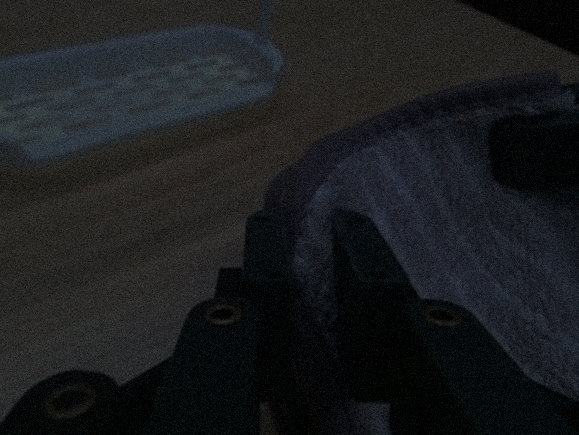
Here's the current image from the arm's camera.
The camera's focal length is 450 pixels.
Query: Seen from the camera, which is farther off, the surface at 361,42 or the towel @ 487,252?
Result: The surface at 361,42
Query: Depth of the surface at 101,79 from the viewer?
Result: 22.1 centimetres
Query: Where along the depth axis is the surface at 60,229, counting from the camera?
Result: 16.5 centimetres
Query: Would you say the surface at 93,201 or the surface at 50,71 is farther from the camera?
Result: The surface at 50,71
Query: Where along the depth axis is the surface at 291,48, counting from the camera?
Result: 31.6 centimetres
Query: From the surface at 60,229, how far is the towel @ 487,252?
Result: 14.7 centimetres
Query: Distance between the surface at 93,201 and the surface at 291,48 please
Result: 19.5 centimetres
